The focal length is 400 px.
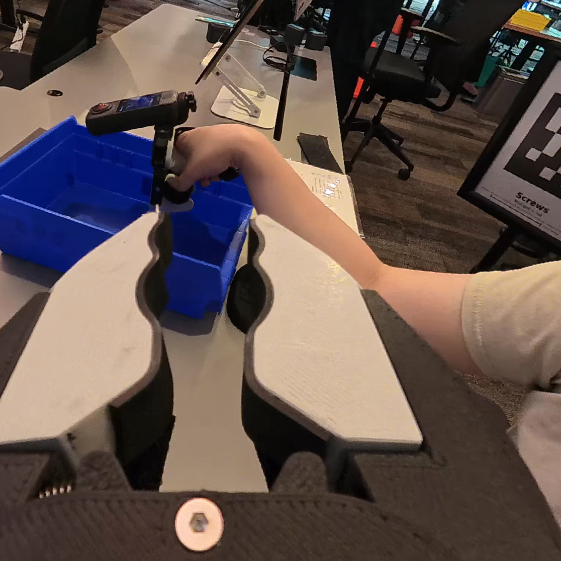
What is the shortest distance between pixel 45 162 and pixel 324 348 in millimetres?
543

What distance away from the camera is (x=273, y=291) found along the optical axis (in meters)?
0.095

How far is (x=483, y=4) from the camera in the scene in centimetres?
217.3

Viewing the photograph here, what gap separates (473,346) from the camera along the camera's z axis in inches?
16.73

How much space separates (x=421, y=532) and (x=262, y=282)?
5.6cm

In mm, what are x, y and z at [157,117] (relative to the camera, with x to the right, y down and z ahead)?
(-142, -187, 425)

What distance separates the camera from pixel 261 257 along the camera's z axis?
10.5 cm

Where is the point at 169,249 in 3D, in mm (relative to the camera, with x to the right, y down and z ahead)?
(-35, -10, 118)

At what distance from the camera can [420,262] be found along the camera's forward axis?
6.594 ft

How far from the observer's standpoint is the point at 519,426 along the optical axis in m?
0.433

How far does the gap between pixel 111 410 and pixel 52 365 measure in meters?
0.016

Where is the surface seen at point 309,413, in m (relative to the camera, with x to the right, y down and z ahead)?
(0.004, 0.022, 0.071)

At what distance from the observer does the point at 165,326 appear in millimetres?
455

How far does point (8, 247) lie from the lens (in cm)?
43.1

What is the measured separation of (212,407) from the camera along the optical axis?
0.411 metres
